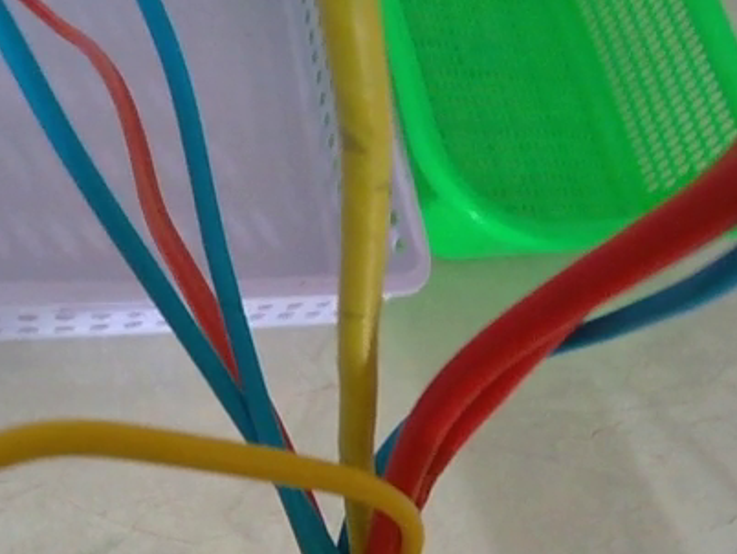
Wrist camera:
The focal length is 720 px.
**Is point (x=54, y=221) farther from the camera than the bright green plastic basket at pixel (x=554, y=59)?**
no

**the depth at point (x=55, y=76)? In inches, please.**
15.3 inches

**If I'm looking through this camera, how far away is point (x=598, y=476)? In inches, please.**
16.8 inches

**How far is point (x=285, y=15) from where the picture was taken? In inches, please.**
18.4 inches

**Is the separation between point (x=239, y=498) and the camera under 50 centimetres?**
yes

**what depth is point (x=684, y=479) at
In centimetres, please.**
45.1 centimetres

